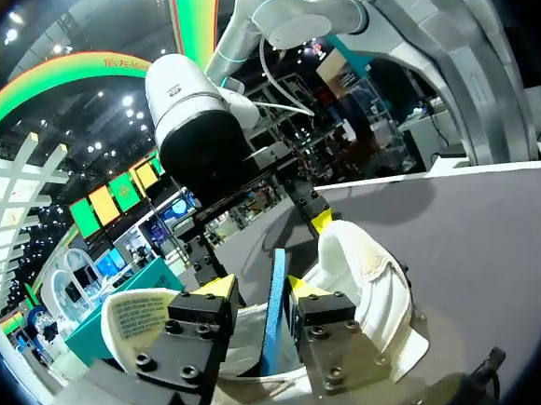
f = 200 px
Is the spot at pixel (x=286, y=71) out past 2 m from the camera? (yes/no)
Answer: yes
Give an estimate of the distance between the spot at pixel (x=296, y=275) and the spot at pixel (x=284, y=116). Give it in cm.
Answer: 225.0 cm
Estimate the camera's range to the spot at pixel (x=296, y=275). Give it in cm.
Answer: 31.2 cm
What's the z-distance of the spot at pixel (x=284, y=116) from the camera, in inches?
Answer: 88.0 in
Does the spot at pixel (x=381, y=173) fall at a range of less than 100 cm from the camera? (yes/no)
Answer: no
